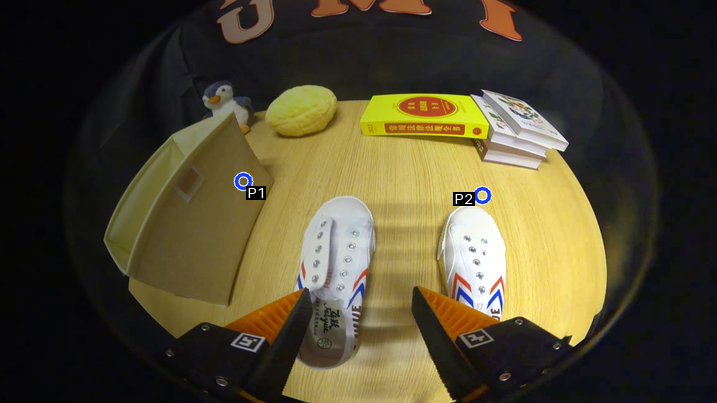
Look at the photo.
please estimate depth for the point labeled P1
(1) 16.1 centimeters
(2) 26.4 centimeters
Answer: (2)
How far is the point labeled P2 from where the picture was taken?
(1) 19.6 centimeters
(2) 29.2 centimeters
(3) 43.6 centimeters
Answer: (2)
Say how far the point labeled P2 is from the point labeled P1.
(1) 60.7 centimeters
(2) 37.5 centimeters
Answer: (2)
